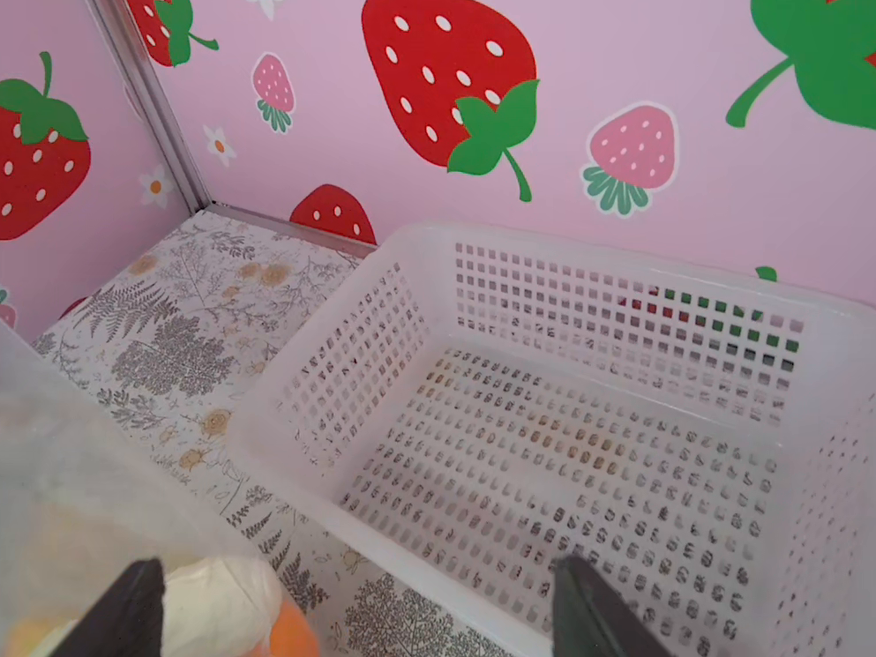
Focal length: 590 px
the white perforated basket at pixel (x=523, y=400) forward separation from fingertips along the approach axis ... 31.9 cm.
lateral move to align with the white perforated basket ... 13.9 cm to the right.
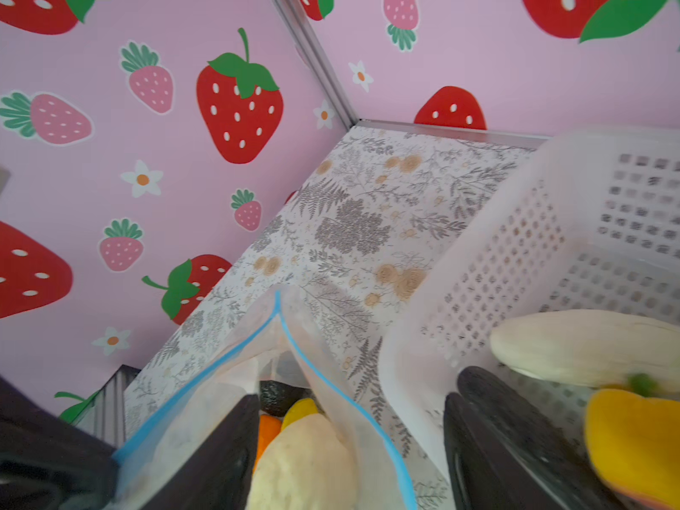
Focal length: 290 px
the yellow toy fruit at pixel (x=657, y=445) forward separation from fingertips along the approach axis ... 3.4 cm.
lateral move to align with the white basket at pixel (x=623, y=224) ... 24.7 cm to the right.
